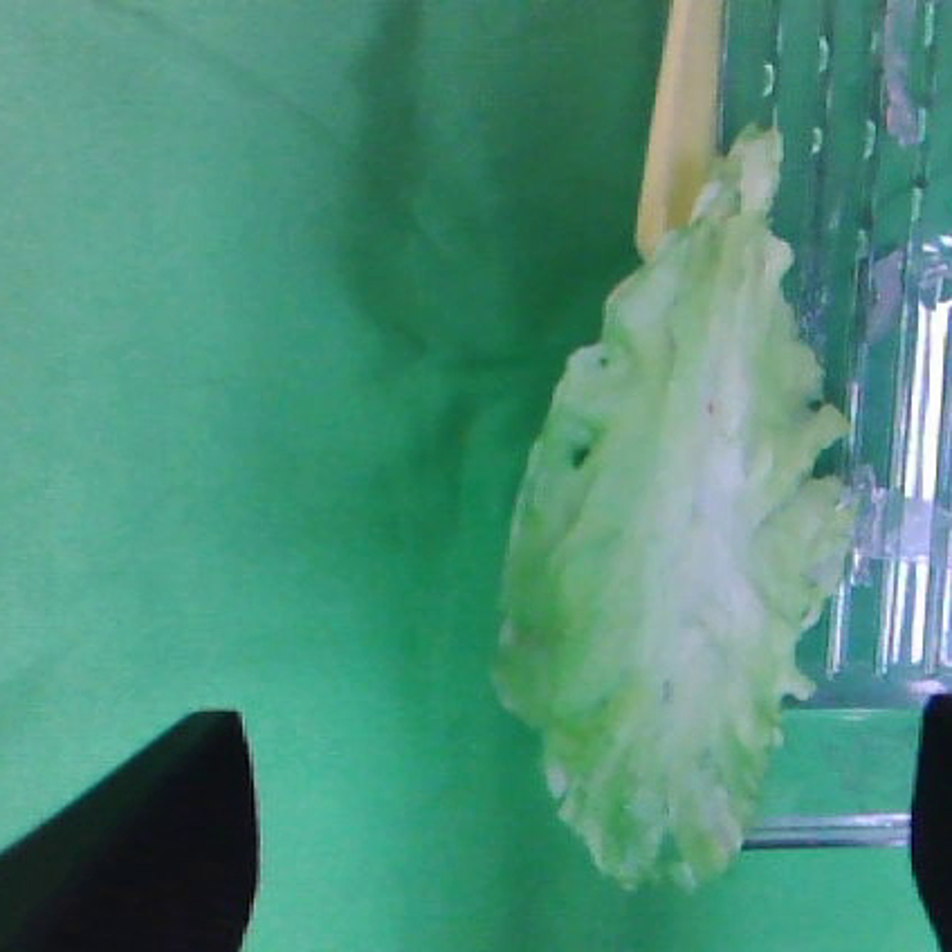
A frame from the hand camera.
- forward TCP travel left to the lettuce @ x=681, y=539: 6 cm
